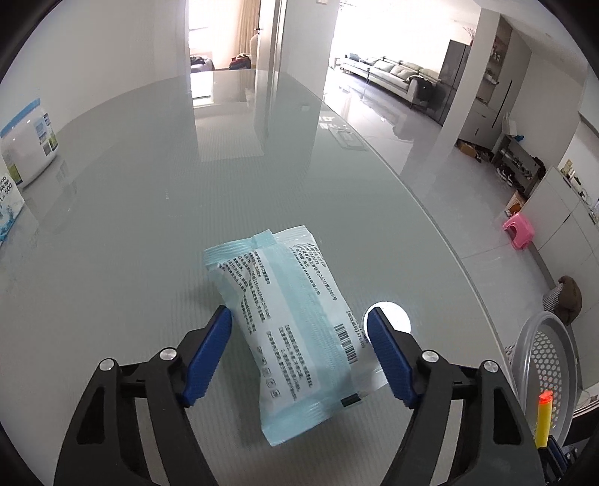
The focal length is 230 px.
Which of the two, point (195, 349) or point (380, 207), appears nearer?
point (195, 349)

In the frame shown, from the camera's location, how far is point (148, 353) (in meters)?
0.11

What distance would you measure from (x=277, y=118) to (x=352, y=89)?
4.21 meters

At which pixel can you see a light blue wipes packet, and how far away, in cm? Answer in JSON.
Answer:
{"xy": [292, 321], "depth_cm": 10.0}

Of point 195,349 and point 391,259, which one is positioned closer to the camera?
point 195,349

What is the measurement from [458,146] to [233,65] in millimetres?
3571

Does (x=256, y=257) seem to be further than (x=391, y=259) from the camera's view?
No

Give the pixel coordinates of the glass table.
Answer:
[149,209]

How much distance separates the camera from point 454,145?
2509 mm

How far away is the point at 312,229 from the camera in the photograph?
0.18 metres

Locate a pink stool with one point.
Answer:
[519, 231]

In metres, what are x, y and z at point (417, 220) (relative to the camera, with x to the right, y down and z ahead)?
(0.117, -0.031, 0.208)

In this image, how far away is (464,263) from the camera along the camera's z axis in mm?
1200

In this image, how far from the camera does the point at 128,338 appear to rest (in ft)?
0.36

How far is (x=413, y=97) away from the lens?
3033 millimetres

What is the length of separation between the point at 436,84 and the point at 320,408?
4741 millimetres

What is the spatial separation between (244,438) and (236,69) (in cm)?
390.5

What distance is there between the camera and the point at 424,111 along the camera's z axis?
10.600 feet

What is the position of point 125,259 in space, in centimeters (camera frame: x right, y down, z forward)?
(-13.8, 0.7, 14.3)

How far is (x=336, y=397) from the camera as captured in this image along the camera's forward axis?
0.08 m
